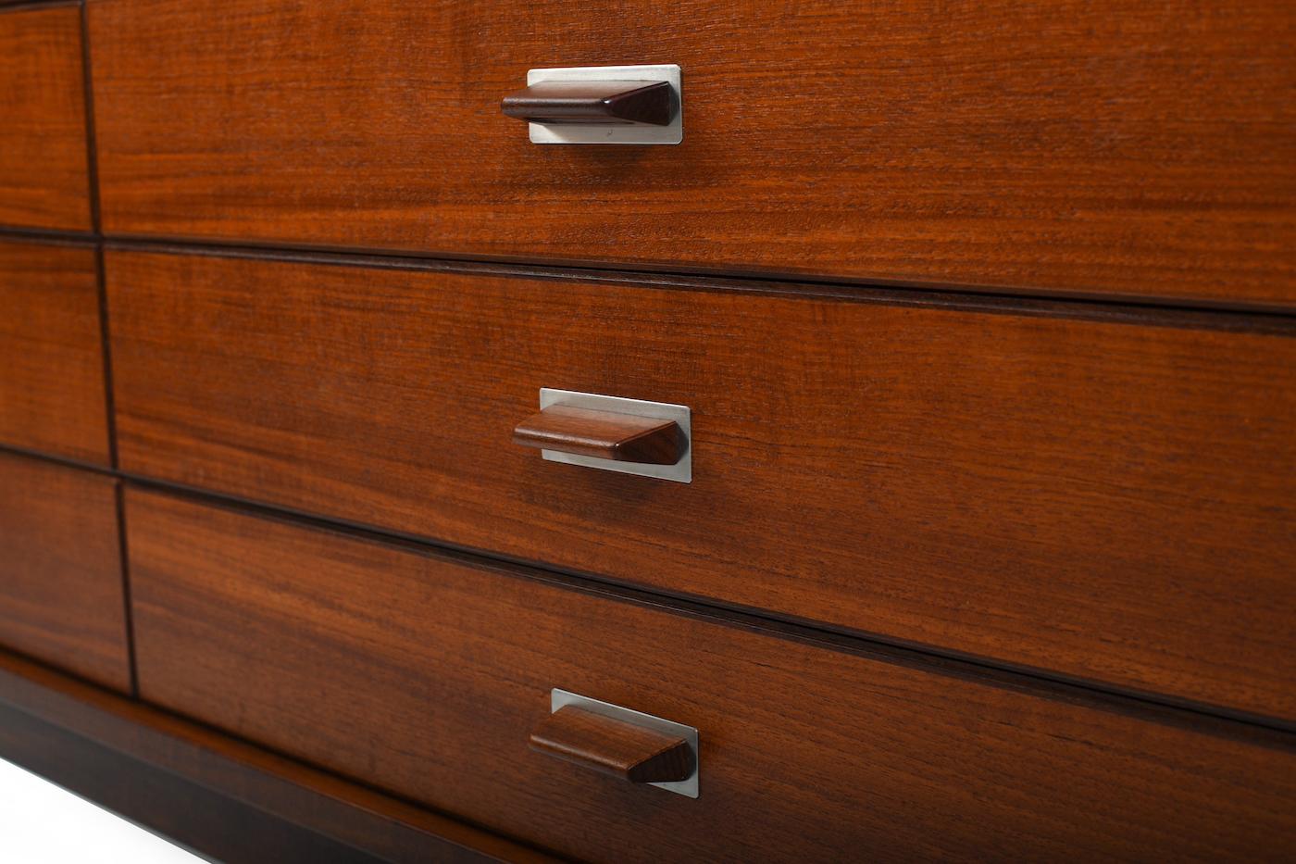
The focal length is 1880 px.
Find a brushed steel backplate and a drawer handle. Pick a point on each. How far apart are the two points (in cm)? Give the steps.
Brushed steel backplate: at (612, 130), depth: about 78.1 cm
Drawer handle: at (602, 106), depth: about 74.8 cm
Offset in the image plane: about 0.6 cm
Depth offset = 78.1 - 74.8 = 3.3 cm
Total distance = sqrt(offset in the image plane^2 + depth offset^2) = sqrt(0.6^2 + 3.3^2) = 3.4 cm
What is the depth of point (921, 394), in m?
0.732
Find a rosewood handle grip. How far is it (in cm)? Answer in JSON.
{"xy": [603, 435], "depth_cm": 78.3}
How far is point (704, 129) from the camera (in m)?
0.763
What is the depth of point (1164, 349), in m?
0.685
